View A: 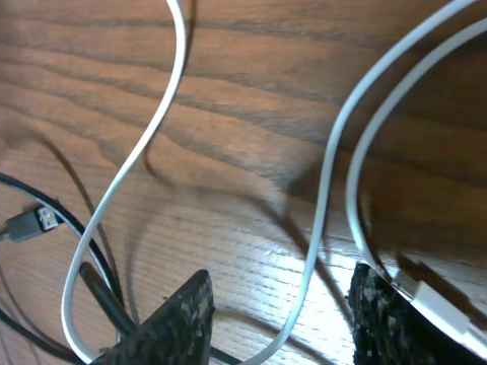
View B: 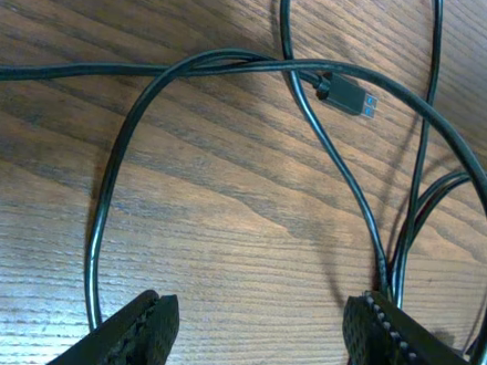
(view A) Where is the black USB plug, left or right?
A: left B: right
A: left

